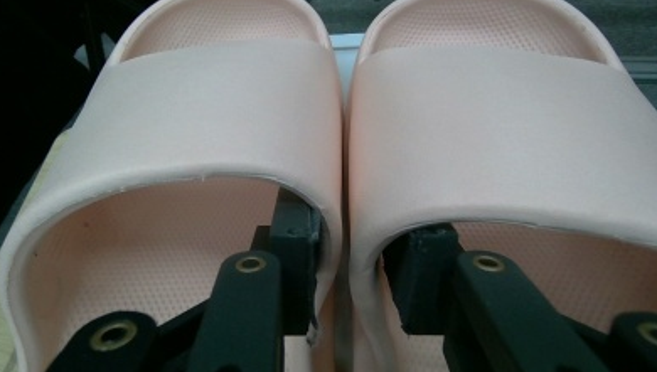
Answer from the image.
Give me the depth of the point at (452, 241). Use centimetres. around 7.6cm
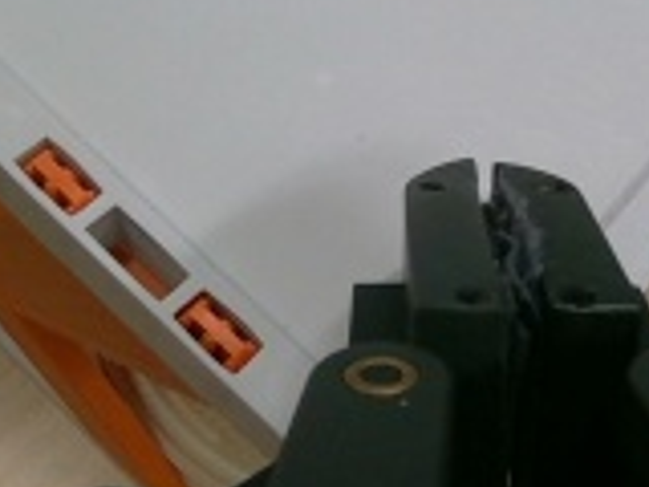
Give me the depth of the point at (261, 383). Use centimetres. around 10.0cm
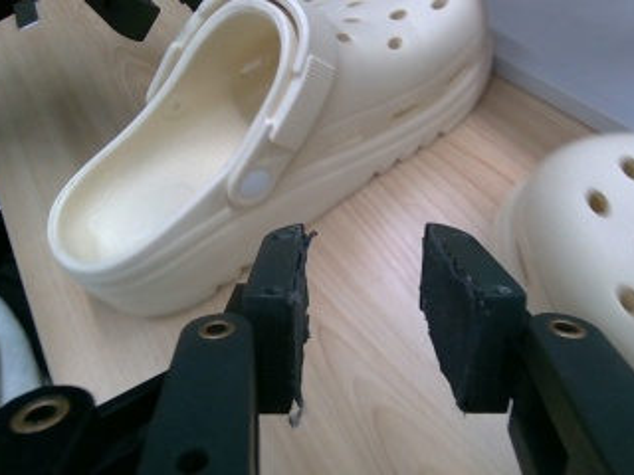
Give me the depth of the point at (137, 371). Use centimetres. around 21.9cm
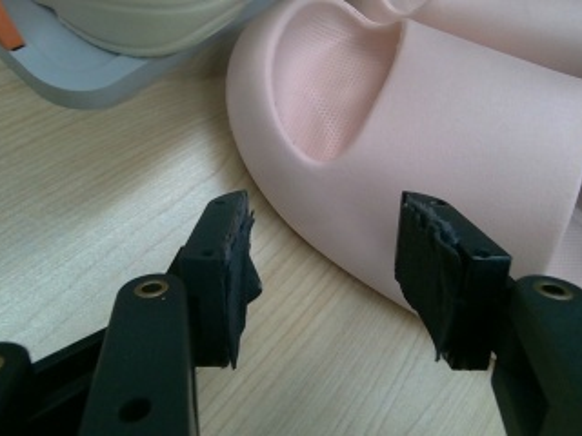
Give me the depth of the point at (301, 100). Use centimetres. around 17.0cm
